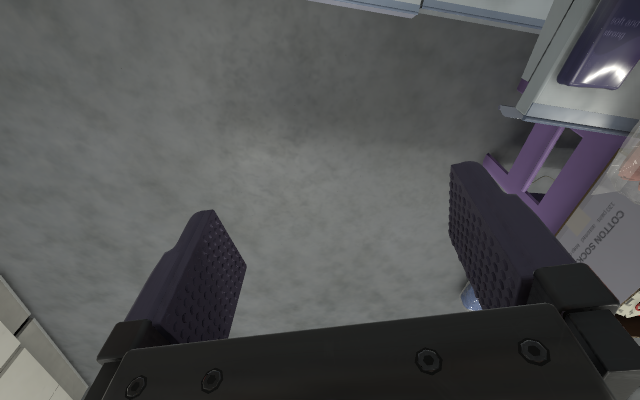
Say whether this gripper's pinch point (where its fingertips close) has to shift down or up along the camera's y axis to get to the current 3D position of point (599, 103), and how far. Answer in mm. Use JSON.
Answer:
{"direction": "up", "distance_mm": 96}

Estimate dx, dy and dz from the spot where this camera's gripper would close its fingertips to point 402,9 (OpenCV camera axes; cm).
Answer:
(15.9, -39.0, 47.6)

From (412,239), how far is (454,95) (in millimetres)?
575

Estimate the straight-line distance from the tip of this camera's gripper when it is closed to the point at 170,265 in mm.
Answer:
65

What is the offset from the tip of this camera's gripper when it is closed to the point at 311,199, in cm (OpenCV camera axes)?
(-3.7, -1.1, 96.6)

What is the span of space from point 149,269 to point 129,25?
994 millimetres

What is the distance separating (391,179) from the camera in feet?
3.405

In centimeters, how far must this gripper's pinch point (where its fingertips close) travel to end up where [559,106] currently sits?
27.1

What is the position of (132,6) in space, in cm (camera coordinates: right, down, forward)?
(-45.7, -47.2, 74.0)

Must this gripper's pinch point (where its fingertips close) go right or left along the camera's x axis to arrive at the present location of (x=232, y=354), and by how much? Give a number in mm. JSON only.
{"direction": "left", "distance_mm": 25}

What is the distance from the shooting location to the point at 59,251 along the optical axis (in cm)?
129.0

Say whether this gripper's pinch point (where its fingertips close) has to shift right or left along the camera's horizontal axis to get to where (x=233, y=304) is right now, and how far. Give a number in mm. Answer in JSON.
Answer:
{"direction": "left", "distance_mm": 43}

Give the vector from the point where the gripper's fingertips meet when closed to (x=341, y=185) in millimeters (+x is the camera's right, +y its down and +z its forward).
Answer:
(69, -60, 926)

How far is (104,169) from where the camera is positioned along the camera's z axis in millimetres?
1032

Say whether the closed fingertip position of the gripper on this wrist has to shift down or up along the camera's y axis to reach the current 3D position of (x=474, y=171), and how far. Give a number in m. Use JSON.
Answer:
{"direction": "up", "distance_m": 0.019}

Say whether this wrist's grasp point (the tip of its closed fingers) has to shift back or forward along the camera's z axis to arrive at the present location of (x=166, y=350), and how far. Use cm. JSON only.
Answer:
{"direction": "back", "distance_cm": 6.0}

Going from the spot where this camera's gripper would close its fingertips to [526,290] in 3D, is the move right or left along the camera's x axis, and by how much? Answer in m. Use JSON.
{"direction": "right", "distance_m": 0.044}

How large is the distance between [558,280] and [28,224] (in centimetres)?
165.1

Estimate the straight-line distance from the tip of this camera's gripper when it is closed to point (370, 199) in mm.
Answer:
977

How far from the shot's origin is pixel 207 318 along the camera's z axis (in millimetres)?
109
